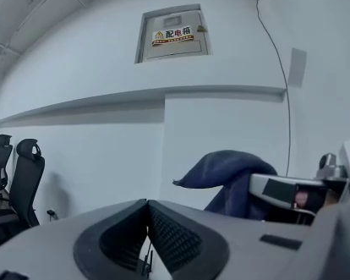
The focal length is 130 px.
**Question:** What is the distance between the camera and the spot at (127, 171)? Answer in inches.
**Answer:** ~31.9in.

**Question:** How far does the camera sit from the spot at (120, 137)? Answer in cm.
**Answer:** ~84.3cm.

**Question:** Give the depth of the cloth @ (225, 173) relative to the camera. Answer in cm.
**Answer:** ~16.8cm.

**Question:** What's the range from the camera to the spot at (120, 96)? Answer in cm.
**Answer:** ~75.5cm.

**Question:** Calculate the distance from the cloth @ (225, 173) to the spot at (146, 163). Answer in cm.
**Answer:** ~68.5cm.

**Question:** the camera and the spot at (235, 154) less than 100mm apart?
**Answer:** Nope.

